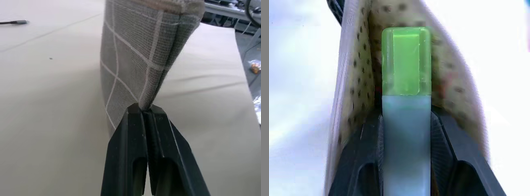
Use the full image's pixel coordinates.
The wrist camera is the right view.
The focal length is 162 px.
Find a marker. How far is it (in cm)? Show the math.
Position in the image: (406, 77)
Opposite edges: (382, 111), (430, 111)
Apparent span = 430 - 382 = 48 px
True span ≈ 2.4 cm
Distance = focal length × true span / apparent span = 162 × 2.4 / 48 = 8.1 cm
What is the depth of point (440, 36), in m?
0.081
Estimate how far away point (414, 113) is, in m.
0.081
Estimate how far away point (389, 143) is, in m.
0.083
